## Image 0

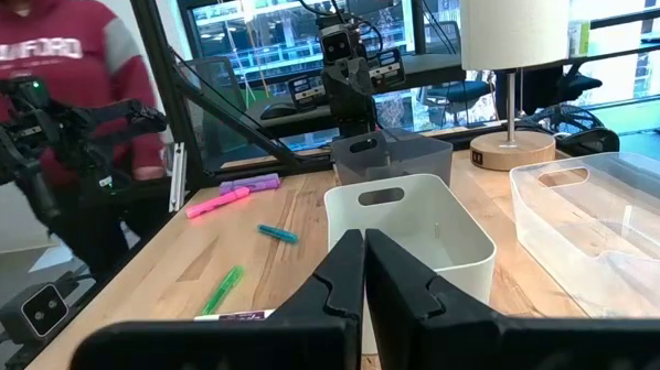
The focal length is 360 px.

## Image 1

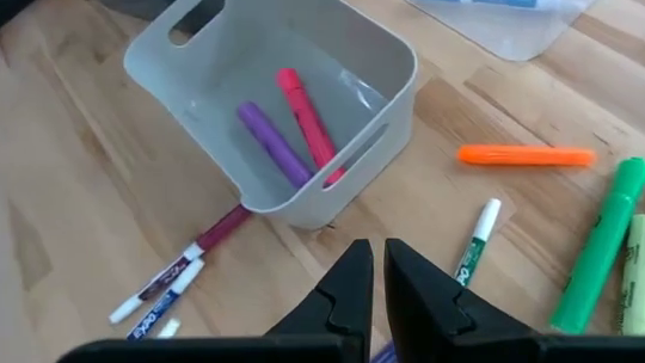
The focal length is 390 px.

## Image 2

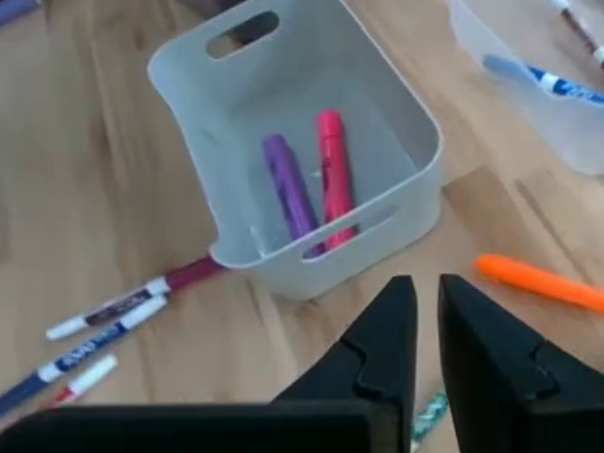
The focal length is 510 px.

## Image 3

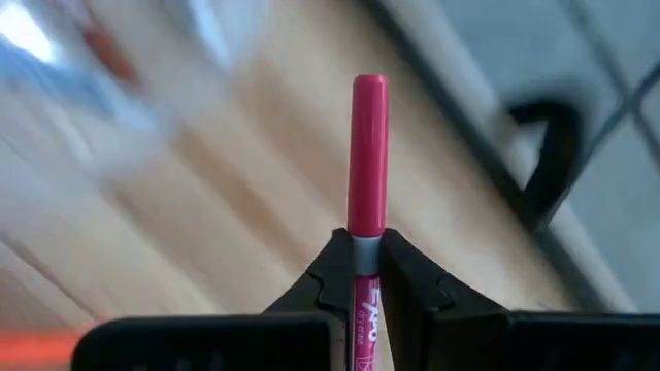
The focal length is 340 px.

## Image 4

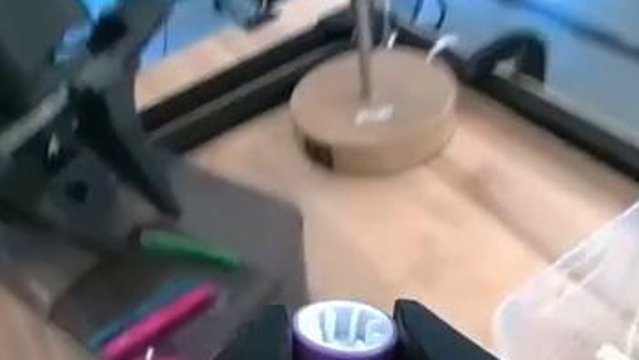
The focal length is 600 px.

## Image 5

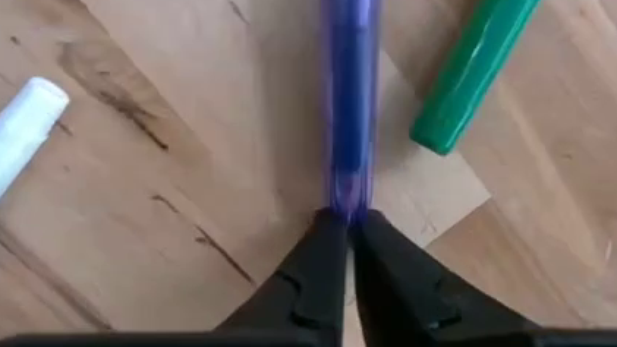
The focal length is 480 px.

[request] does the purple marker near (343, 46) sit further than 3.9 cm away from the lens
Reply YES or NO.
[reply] YES
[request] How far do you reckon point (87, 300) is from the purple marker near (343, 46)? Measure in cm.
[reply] 8.3 cm
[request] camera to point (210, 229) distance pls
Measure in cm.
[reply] 11.0 cm
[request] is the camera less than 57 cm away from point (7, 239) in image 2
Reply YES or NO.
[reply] YES
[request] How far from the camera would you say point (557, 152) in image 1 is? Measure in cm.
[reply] 25.3 cm
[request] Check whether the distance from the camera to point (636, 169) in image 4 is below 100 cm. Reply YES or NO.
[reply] YES
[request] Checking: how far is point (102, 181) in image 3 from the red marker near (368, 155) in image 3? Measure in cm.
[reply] 15.5 cm
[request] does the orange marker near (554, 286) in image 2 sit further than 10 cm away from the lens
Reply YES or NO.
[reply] YES
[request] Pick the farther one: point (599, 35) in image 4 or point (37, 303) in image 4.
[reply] point (599, 35) in image 4
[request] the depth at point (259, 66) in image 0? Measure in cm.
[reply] 387.2 cm
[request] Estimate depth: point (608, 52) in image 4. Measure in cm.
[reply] 202.0 cm
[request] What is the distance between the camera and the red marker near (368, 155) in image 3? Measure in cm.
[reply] 9.4 cm
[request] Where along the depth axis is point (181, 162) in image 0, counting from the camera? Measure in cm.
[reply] 74.2 cm
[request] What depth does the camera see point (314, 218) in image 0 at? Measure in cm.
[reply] 56.5 cm
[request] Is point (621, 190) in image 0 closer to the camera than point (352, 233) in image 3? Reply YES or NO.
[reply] NO
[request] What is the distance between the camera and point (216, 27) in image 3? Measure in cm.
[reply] 18.8 cm
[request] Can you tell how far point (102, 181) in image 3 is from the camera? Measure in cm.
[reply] 17.5 cm
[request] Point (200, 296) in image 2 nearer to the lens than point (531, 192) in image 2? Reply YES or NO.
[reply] NO
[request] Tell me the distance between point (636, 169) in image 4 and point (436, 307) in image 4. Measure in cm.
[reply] 18.3 cm
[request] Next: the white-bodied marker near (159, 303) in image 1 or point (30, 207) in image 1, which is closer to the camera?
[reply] the white-bodied marker near (159, 303) in image 1
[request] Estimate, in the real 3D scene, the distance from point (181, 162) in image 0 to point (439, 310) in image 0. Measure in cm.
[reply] 75.8 cm
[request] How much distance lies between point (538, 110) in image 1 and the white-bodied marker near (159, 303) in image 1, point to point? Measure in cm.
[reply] 32.1 cm
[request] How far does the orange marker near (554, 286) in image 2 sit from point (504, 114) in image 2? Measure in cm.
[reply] 13.7 cm
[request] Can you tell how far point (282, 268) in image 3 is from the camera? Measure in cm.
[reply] 20.4 cm
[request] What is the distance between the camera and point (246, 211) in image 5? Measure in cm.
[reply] 10.9 cm
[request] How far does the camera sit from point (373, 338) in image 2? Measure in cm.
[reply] 7.5 cm
